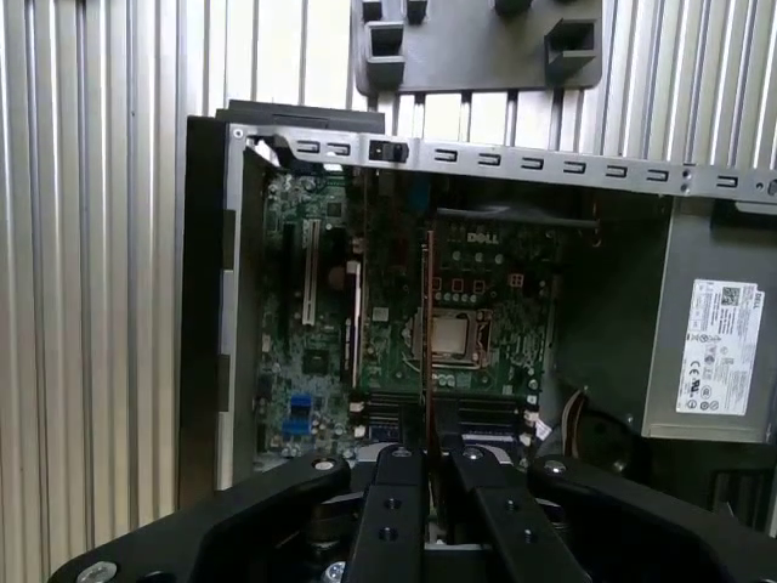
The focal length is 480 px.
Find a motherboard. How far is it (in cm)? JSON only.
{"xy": [357, 322], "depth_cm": 33.9}
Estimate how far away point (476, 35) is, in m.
0.390
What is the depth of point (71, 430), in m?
0.423
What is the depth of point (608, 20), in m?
0.398
